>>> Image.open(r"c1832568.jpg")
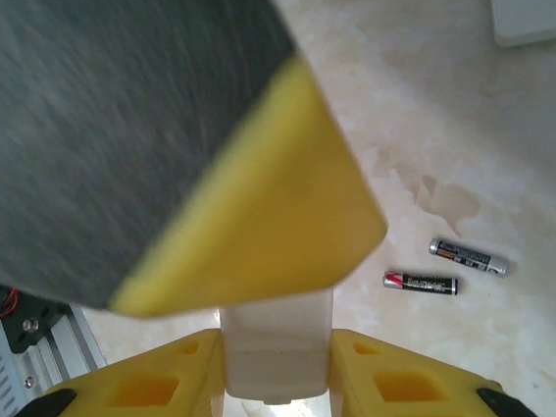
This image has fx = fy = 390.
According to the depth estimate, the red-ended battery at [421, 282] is 232 millimeters from the camera.
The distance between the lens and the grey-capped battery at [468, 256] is 225 millimeters.
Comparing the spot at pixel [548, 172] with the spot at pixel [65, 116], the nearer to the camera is the spot at pixel [65, 116].
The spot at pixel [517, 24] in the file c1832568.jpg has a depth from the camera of 241 millimeters.
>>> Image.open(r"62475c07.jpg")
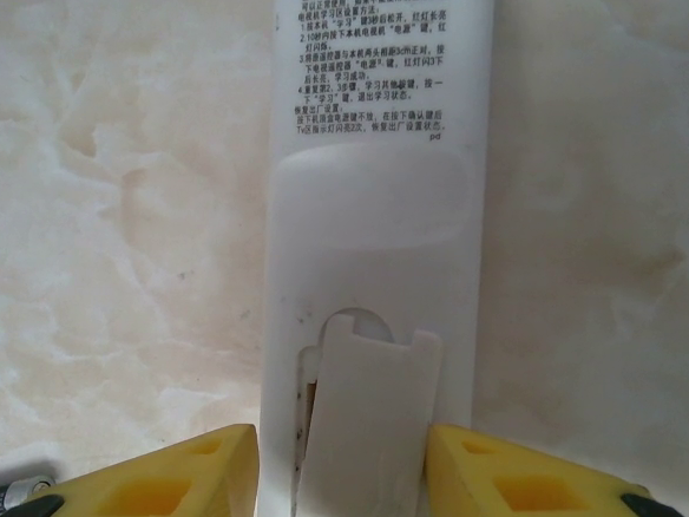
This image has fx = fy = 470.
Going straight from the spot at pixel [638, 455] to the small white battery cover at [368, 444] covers 62 millimeters.
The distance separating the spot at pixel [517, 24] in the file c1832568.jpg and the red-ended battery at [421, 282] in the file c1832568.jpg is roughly 174 millimeters.
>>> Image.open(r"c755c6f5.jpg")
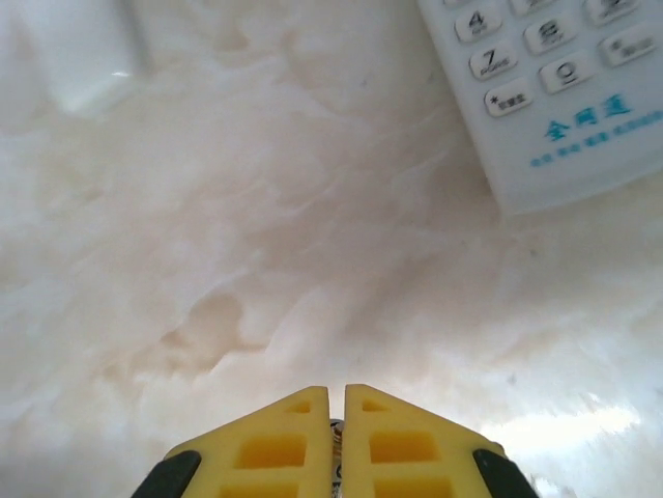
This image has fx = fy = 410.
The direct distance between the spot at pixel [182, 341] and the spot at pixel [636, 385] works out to 156 millimeters.
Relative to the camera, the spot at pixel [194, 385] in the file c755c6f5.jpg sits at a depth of 163 millimeters.
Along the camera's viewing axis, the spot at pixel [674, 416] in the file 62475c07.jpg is 101 millimeters out.
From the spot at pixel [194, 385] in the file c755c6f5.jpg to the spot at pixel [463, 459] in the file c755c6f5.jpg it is 129 millimeters.
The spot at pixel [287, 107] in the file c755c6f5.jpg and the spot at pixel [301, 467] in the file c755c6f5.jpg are 118 millimeters apart.
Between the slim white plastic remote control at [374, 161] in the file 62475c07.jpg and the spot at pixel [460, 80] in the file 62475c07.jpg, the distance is 23 millimeters.
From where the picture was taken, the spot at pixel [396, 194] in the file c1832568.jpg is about 259 millimeters away.
